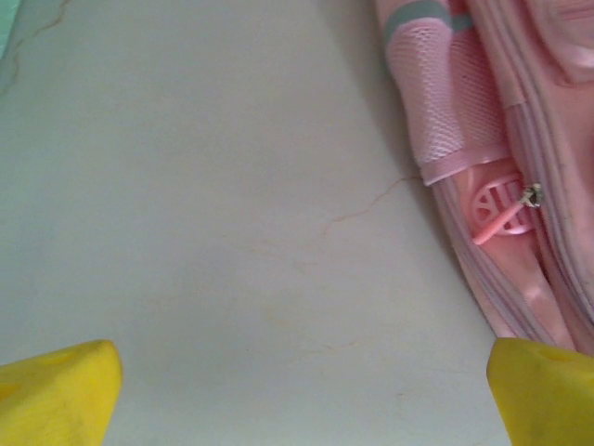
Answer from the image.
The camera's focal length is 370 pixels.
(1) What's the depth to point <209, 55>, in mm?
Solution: 208 mm
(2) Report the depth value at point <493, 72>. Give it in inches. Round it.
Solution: 8 in
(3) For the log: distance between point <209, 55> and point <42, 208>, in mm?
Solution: 121 mm
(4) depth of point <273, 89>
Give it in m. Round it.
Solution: 0.21 m
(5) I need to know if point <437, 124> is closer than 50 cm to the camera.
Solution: yes
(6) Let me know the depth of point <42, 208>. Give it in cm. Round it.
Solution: 18 cm
